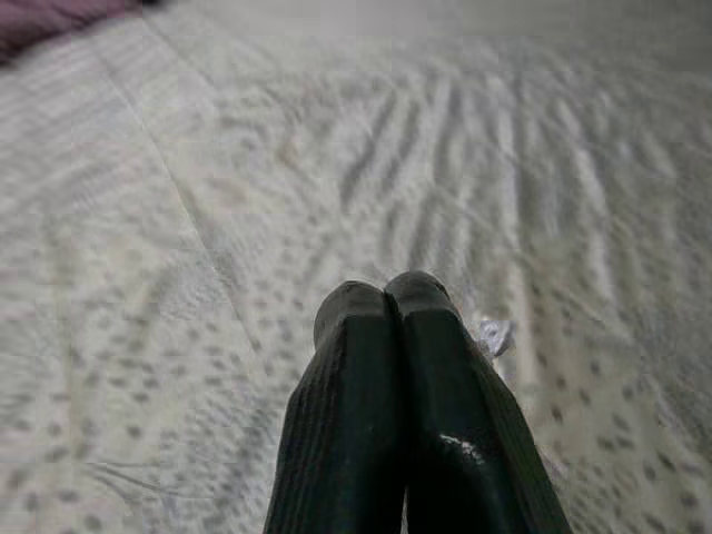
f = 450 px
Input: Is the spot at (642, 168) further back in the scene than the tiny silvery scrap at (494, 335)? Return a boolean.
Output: true
